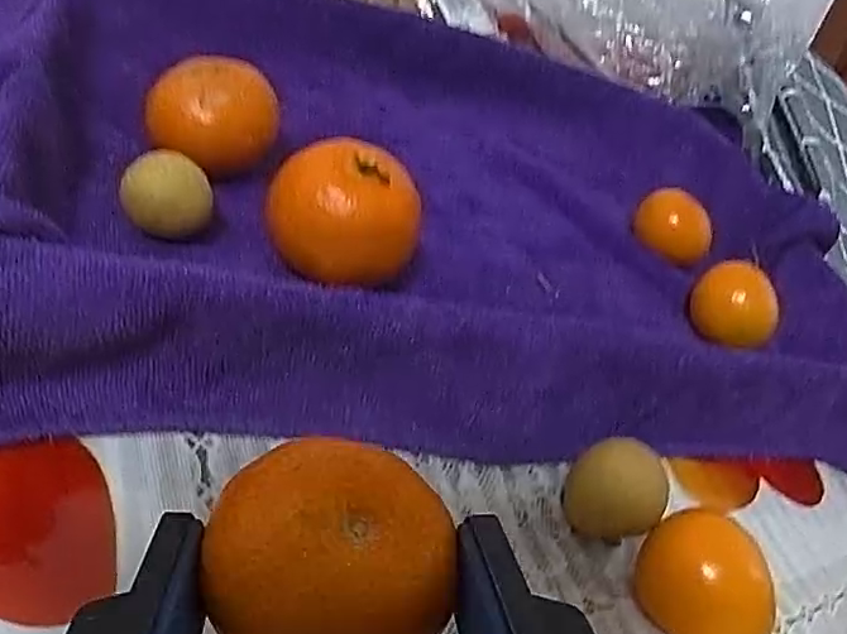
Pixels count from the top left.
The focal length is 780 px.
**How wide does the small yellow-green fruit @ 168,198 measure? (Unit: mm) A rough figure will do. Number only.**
26

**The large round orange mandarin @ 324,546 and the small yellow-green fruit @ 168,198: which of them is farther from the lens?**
small yellow-green fruit

